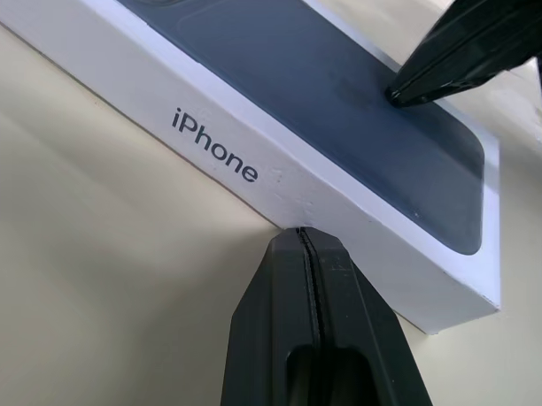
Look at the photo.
Camera-to-white box at x=277, y=177 range in centimeters? Answer in JSON.
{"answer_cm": 9.4}
How far would I have to move to get from the white box at x=277, y=177 to pixel x=63, y=343 in a straight line in centimeters? Answer in JSON.
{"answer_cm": 6.1}
What's the depth to pixel x=22, y=150 in centimeters? Answer in JSON.
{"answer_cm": 8.6}
How much farther away does pixel x=464, y=72 sit than pixel x=127, y=210 in centimeters? Answer in JSON.
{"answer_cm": 2.8}
Please report the distance between the lens and pixel x=329, y=180. Measure in centimeters. Answer in JSON.
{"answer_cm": 8.9}
How far off is pixel x=292, y=146 from whoever took this picture in centimeters? Answer in JSON.
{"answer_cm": 9.0}
Depth to pixel x=0, y=48, please. Measure in centimeters. Answer in JSON.
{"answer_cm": 9.8}
How far back from the lens is pixel x=63, y=343 in centimeters? Answer in JSON.
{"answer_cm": 7.0}
